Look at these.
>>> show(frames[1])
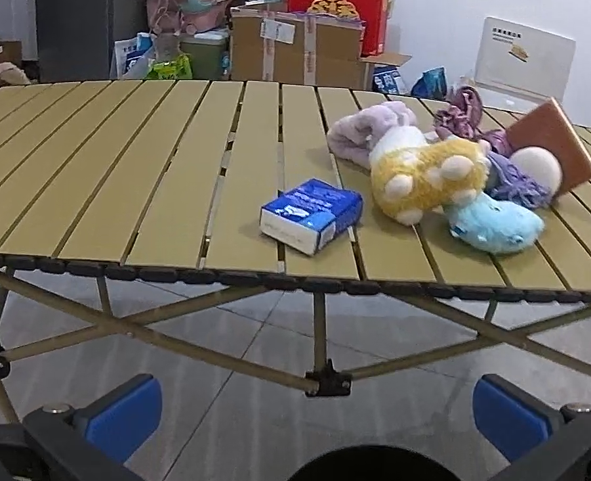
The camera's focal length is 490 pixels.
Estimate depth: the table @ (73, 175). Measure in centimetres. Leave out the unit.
46.6

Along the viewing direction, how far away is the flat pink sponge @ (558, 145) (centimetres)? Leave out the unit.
46.5

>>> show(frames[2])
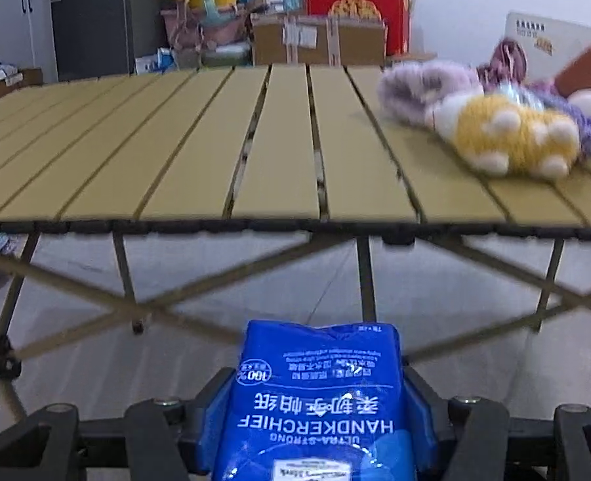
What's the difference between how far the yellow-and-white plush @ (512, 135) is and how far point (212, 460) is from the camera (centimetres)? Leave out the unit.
21.7

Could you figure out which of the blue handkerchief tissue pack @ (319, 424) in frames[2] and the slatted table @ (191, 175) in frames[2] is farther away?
slatted table

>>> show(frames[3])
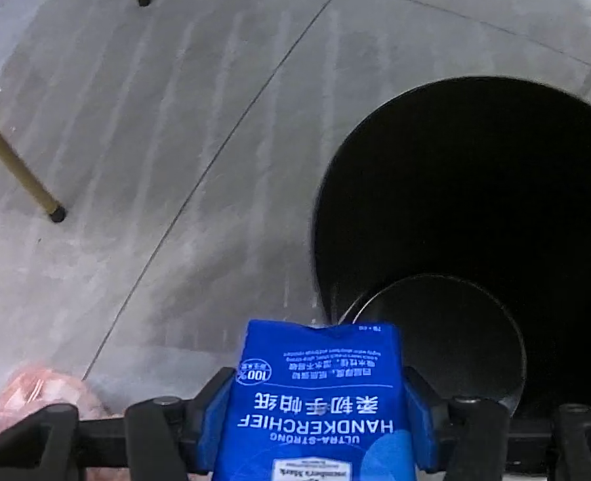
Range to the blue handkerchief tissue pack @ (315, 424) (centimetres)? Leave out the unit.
11.7

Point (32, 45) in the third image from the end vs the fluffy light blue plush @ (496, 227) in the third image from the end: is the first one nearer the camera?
no

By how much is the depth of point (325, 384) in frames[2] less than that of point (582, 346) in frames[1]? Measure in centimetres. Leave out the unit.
87.5

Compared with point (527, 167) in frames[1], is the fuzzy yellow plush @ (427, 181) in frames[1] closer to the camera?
yes

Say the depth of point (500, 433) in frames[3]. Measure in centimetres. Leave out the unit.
8.3

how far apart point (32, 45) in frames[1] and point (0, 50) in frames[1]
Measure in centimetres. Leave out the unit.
20.1

